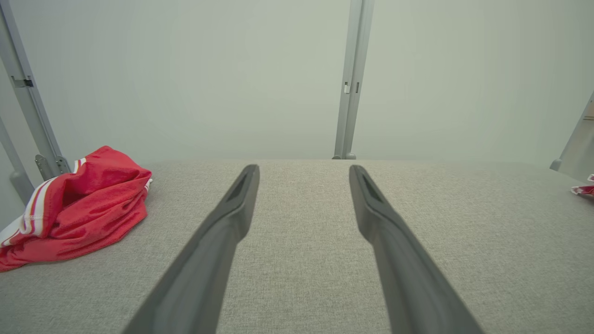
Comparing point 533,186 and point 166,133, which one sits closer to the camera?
point 533,186

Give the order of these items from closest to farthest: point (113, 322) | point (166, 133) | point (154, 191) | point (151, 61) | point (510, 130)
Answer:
point (113, 322) < point (154, 191) < point (151, 61) < point (166, 133) < point (510, 130)

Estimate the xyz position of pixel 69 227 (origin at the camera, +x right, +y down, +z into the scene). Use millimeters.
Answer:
(-264, 79, 250)

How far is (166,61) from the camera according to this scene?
2.232ft

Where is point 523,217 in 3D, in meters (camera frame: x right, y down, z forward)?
(0.358, 0.091, 0.337)

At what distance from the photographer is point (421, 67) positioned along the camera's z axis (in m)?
0.748

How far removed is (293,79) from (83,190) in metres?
0.603

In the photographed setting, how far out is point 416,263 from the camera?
0.206 ft

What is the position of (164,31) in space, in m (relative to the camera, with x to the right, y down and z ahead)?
(-0.385, -0.377, 0.646)

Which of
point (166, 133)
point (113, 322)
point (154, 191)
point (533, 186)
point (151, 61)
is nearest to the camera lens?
point (113, 322)

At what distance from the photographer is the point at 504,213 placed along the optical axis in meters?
0.345

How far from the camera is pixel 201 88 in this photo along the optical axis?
72.1 cm

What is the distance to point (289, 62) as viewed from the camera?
0.709 metres

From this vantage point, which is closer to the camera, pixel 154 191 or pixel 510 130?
pixel 154 191

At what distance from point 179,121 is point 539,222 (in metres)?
0.913

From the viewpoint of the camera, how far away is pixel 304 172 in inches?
17.71

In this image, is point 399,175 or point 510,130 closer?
point 399,175

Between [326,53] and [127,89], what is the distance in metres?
0.642

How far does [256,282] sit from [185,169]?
303mm

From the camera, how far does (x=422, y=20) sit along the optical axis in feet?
2.253

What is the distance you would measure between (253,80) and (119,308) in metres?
0.654

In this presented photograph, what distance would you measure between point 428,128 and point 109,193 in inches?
37.11

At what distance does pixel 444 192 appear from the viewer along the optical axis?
1.284 feet
